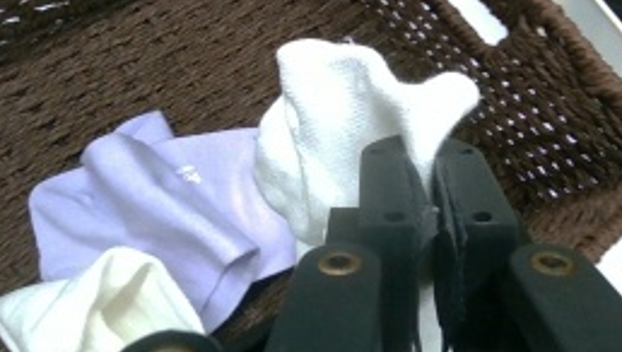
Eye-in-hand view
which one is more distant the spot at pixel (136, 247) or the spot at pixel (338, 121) The spot at pixel (136, 247).
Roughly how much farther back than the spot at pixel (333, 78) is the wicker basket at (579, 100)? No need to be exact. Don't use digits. Ninety-five millimetres.
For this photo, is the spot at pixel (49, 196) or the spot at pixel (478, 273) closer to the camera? The spot at pixel (478, 273).
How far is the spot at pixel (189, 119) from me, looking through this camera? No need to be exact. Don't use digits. Two hundred ninety-four millimetres.
